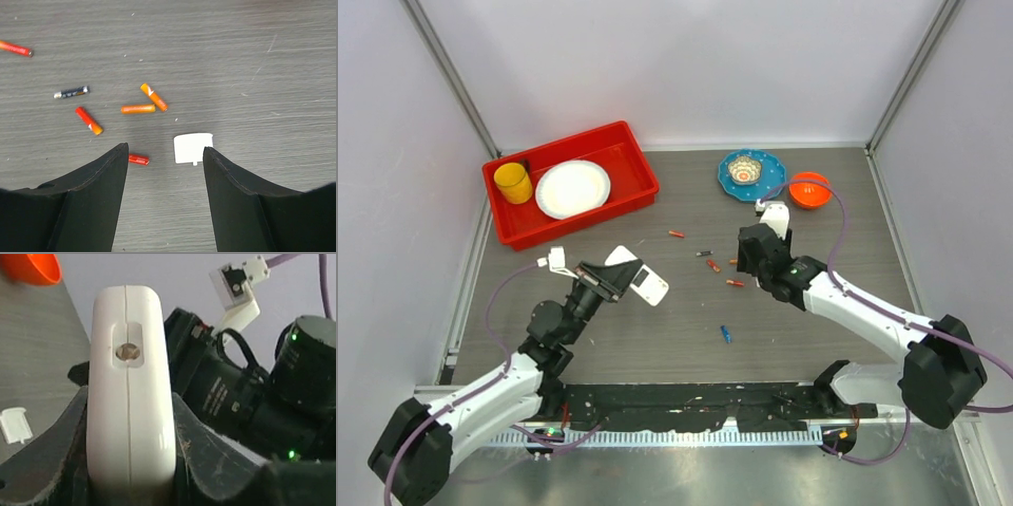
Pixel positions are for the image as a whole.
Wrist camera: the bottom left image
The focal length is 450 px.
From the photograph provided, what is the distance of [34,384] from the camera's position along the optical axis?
574 millimetres

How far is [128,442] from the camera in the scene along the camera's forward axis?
0.266ft

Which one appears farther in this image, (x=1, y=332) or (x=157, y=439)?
(x=1, y=332)

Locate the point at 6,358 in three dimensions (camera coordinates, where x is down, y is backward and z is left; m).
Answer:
(-0.026, -0.534, 0.196)

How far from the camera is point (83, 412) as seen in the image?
4.93 inches

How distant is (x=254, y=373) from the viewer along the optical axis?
38.2cm

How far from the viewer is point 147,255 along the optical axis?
2.860ft

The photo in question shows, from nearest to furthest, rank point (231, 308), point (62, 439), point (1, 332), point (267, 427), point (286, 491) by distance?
point (286, 491), point (62, 439), point (267, 427), point (231, 308), point (1, 332)

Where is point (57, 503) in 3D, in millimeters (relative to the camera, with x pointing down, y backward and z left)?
(20, -73, 18)

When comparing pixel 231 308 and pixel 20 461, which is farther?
pixel 231 308

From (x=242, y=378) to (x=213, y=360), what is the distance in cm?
2.8

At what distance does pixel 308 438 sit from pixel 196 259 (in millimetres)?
575

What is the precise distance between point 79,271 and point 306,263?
439mm

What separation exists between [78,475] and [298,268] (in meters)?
0.801

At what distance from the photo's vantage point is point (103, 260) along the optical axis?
0.889 metres

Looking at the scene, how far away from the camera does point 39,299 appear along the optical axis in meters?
0.711

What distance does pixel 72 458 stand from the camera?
3.67 inches

